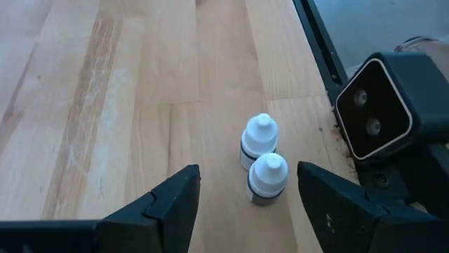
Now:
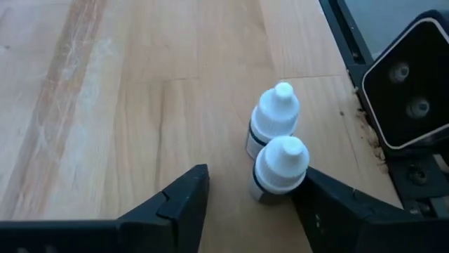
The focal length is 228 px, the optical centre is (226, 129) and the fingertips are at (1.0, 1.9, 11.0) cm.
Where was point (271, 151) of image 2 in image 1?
[259, 165]
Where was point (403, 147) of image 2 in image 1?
[366, 158]
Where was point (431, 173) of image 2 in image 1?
[392, 178]
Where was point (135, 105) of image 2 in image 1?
[147, 126]
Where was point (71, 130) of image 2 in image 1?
[95, 148]
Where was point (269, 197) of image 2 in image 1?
[259, 199]
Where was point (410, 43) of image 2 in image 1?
[366, 76]
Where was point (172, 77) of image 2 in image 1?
[177, 101]
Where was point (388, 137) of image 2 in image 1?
[355, 149]
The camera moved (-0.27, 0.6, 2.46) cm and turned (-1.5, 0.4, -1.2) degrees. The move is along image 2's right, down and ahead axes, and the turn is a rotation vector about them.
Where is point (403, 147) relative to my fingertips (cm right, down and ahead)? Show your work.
Same point in image 1: (366, 158)
Lens distortion: small
Without the rotation = (366, 158) rotated by (1.5, -0.4, 1.2) degrees = (363, 155)
Parallax in x = 363 − 403 = -40 px
Pixels from centre = 363 − 226 = 137 px
Depth = (focal length × move right − pixels from centre × move ahead) ÷ parallax = (228 × (-0.27) − 137 × 2.46) ÷ (-40) = (-61.56 − 337.02) ÷ (-40) = -398.58 ÷ (-40) = 10.0 cm
Right of the camera ≈ 7.9 cm
Down from the camera ≈ 0.8 cm
Offset = (right, down, depth) − fingertips = (7.9, 0.8, 10.0) − (1.0, 1.9, 11.0) = (6.9, -1.1, -1.0) cm
Would closing now pinch that exact spot? no
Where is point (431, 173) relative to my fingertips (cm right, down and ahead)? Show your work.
Same point in image 1: (392, 178)
Lens distortion: small
Without the rotation = (392, 178) rotated by (1.5, -0.4, 1.2) degrees = (388, 175)
Parallax in x = 388 − 431 = -43 px
Pixels from centre = 388 − 226 = 162 px
Depth = (focal length × move right − pixels from centre × move ahead) ÷ parallax = (228 × (-0.27) − 162 × 2.46) ÷ (-43) = (-61.56 − 398.52) ÷ (-43) = -460.08 ÷ (-43) = 10.7 cm
Right of the camera = (x − centre x) × depth ÷ focal length = (431 − 226) × 10.7 ÷ 228 = 9.6 cm
Down from the camera = (y − centre y) × depth ÷ focal length = (173 − 129) × 10.7 ÷ 228 = 2.1 cm
Offset = (right, down, depth) − fingertips = (9.6, 2.1, 10.7) − (1.0, 1.9, 11.0) = (8.6, 0.2, -0.3) cm
Would closing now pinch that exact spot? no
